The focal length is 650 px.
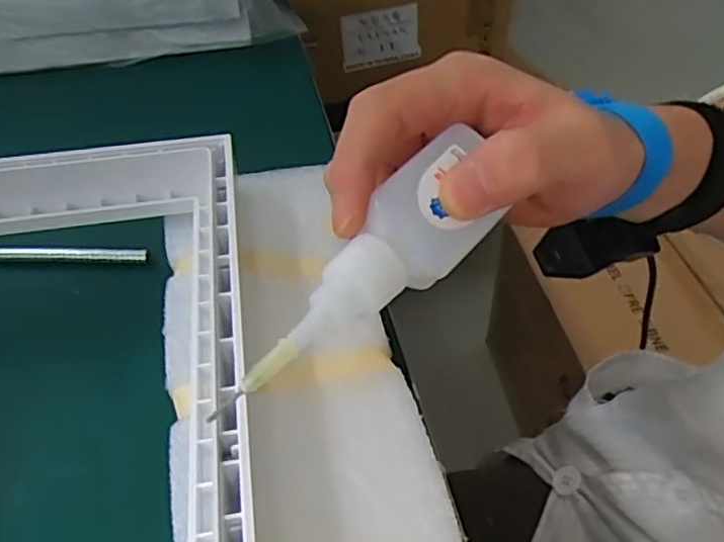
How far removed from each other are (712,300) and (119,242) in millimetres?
798

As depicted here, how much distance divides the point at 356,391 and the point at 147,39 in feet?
1.212

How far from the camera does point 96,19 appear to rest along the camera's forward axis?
457 mm

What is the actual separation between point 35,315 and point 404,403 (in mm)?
198

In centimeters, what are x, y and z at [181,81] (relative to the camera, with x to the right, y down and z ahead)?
(-14.0, -14.7, 50.3)

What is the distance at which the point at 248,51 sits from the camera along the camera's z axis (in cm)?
50.8

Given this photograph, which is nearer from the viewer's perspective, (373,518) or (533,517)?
(373,518)

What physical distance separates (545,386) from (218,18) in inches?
25.06

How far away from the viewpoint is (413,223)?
19.9cm

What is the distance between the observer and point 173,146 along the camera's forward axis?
0.288 meters

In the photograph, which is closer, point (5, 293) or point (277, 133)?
point (5, 293)

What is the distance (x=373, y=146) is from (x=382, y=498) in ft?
0.357

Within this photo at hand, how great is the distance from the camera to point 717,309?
86.3 cm

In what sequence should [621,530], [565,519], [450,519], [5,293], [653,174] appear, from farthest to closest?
[565,519] > [621,530] > [5,293] > [653,174] > [450,519]

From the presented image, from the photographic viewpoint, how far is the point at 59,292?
0.323 m

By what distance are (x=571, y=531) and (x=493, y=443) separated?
1.655ft

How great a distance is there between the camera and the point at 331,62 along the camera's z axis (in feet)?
3.734

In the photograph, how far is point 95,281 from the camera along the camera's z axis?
1.070 feet

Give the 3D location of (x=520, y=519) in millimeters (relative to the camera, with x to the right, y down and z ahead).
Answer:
(104, 162, 420)

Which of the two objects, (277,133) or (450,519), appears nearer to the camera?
(450,519)

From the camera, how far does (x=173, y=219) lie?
293mm

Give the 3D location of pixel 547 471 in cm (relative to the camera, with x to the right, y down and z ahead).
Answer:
(12.9, 14.0, 44.9)

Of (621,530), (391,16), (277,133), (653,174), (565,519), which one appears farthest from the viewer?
(391,16)
